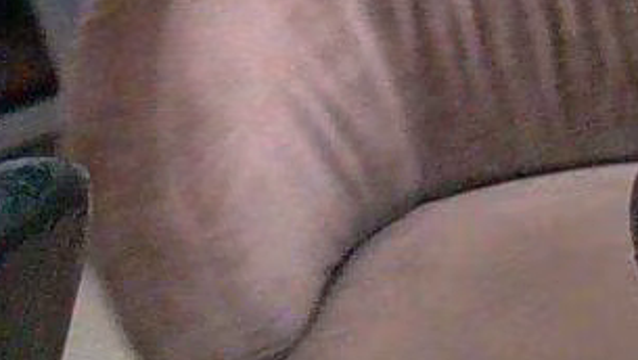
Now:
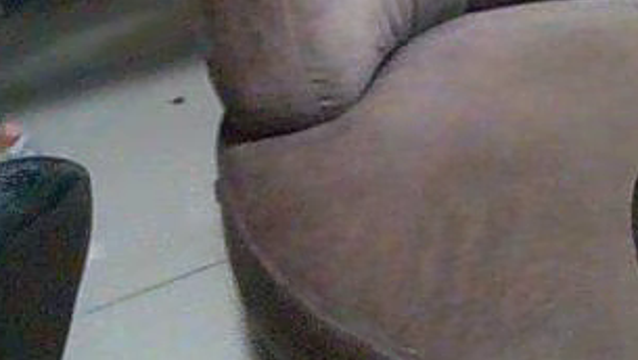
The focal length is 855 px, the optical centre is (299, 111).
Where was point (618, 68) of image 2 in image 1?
[594, 277]
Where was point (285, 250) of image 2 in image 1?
out of view
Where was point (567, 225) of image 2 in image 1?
out of view
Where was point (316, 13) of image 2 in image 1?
[238, 260]
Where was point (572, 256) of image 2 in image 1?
out of view
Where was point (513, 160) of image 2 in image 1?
out of view
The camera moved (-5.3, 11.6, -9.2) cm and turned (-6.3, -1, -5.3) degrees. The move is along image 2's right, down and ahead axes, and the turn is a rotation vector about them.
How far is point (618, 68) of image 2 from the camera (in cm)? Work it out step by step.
In image 1: (594, 277)
Lens distortion: small
Corrected for the turn = (594, 277) rotated by (6.3, 1, 5.3) degrees = (594, 209)
Disparity in y = 209 − 68 = 141 px
Pixels from centre = 209 − 111 = 98 px
Depth = (focal length × move down − pixels from centre × move ahead) / disparity = (855 × 11.6 − 98 × (-9.2)) / 141 = (9918 − (-901.6)) / 141 = 10819.6 / 141 = 76.7 cm
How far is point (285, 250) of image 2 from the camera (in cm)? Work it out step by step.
In image 1: out of view, so can't triangulate
Depth ≈ 67.4 cm
